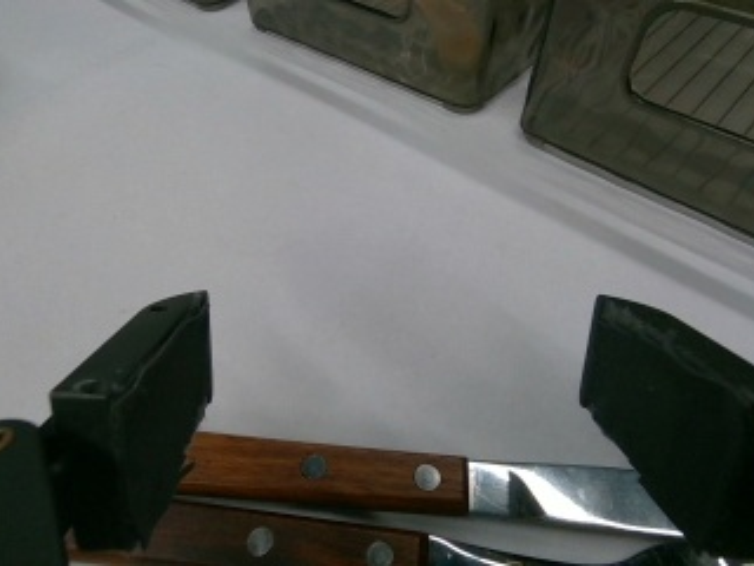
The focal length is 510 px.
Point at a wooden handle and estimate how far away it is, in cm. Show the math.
Position in the image: (248, 468)
Edges: (194, 463), (468, 489)
Size in pixels = √((468 − 194)² + (489 − 463)²) = 275 px
Physical size ≈ 6.5 cm
Distance = focal length × physical size ÷ size in pixels = 510 × 6.5 ÷ 275 = 12.1 cm
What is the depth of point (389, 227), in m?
0.181
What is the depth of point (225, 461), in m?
0.123
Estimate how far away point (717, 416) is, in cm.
6.6
